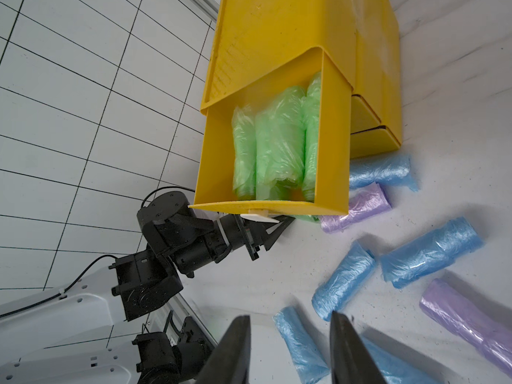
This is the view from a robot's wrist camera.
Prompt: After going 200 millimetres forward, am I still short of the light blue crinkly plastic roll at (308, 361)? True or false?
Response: false

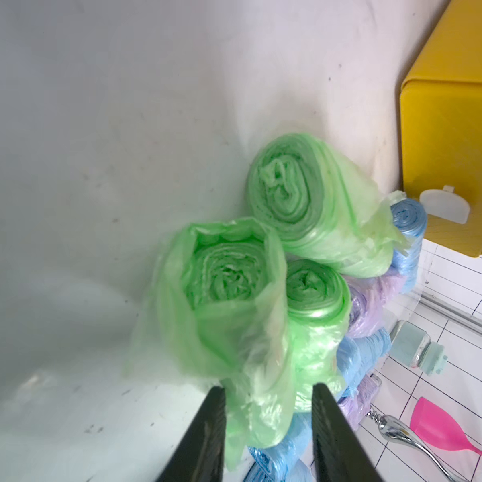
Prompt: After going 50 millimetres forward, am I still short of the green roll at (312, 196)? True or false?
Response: false

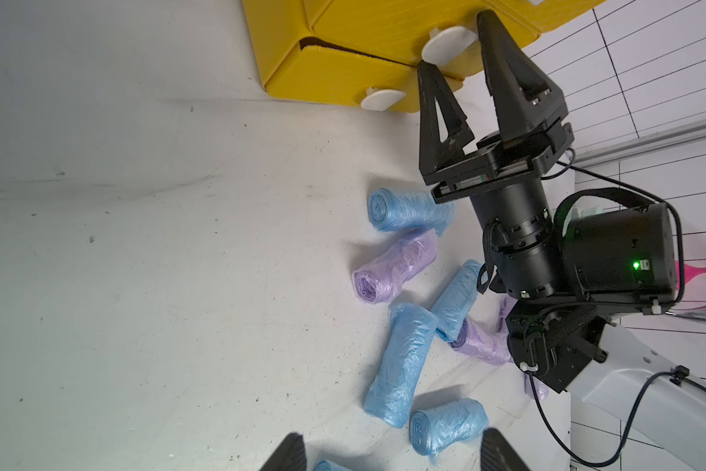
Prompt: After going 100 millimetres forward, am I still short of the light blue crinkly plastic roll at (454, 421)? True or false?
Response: true

